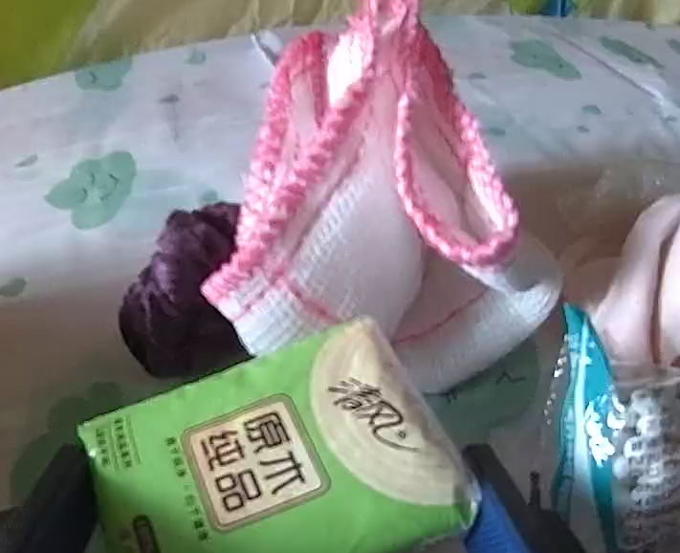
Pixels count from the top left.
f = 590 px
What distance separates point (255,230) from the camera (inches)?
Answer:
4.9 in
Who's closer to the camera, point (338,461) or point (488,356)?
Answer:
point (338,461)
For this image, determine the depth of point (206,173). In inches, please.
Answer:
10.1 in
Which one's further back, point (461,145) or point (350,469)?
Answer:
point (461,145)
